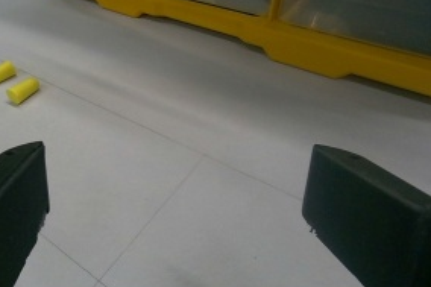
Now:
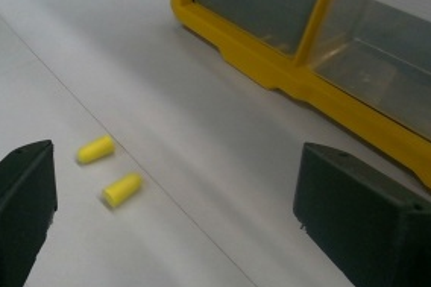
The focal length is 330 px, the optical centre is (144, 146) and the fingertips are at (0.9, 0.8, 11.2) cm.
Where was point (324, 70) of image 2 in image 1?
out of view
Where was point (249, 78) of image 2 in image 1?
[122, 13]
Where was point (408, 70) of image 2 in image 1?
out of view
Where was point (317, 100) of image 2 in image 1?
[169, 11]
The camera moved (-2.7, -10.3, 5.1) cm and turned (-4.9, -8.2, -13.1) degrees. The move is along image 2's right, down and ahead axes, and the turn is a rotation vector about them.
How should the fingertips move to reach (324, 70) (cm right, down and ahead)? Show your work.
In image 1: out of view, so can't triangulate
Depth: about 22.7 cm
Right of the camera = (x - centre x) * depth / focal length = (324 - 144) * 22.7 / 330 = 12.4 cm
Down from the camera = (y - centre y) * depth / focal length = (70 - 146) * 22.7 / 330 = -5.2 cm
From the fingertips = (right, down, depth) - fingertips = (12.4, -5.2, 22.7) - (0.9, 0.8, 11.2) = (11.5, -6.0, 11.5) cm
Is that point where the fingertips would close? no
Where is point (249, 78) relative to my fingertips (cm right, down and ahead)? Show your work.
In image 1: (122, 13)
Lens distortion: small
Without the rotation = (122, 13) rotated by (4.9, 8.2, 13.1) degrees = (205, -18)
Parallax in y = -18 - 78 = -96 px
Pixels from centre = -18 - 146 = -164 px
Depth = (focal length * move down - pixels from centre * move ahead) / parallax = (330 * (-10.3) - (-164) * 5.1) / (-96) = (-3399 - (-836.4)) / (-96) = -2562.6 / (-96) = 26.7 cm
Right of the camera = (x - centre x) * depth / focal length = (249 - 144) * 26.7 / 330 = 8.5 cm
Down from the camera = (y - centre y) * depth / focal length = (78 - 146) * 26.7 / 330 = -5.5 cm
From the fingertips = (right, down, depth) - fingertips = (8.5, -5.5, 26.7) - (0.9, 0.8, 11.2) = (7.6, -6.3, 15.5) cm
Is that point where the fingertips would close? no
